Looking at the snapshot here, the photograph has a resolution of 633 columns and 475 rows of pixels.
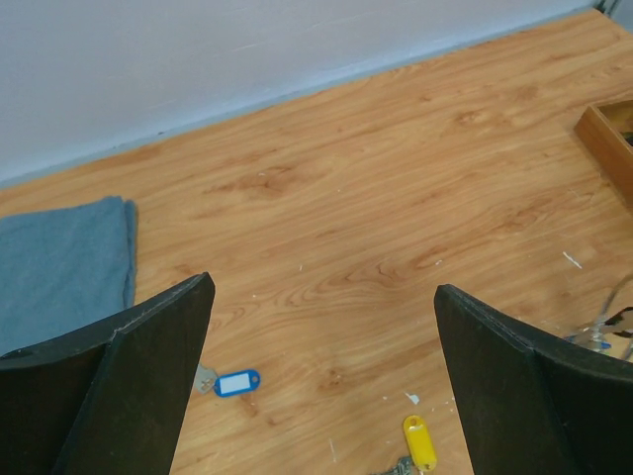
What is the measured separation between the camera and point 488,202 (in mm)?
502

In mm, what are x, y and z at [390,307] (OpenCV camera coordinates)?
(77, 75, 438)

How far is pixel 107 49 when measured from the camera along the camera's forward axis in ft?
1.636

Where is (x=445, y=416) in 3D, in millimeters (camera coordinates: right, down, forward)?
(121, 172, 377)

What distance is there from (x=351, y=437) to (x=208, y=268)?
25.5cm

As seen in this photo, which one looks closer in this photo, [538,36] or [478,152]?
[478,152]

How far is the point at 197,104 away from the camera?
608 millimetres

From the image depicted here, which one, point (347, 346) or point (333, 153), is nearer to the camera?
point (347, 346)

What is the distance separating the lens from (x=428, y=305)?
437 mm

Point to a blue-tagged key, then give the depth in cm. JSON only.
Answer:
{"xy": [229, 382], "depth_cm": 40.3}

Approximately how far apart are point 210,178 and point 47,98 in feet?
0.788

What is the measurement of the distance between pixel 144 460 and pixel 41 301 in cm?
45.7

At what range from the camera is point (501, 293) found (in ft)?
1.437

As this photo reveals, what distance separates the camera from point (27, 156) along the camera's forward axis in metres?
0.574

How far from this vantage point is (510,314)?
42.5 cm

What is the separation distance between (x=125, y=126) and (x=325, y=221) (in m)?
0.357

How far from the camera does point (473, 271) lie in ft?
1.488

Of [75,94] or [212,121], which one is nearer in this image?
[75,94]

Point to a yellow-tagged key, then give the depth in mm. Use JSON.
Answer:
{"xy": [418, 441], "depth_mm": 363}
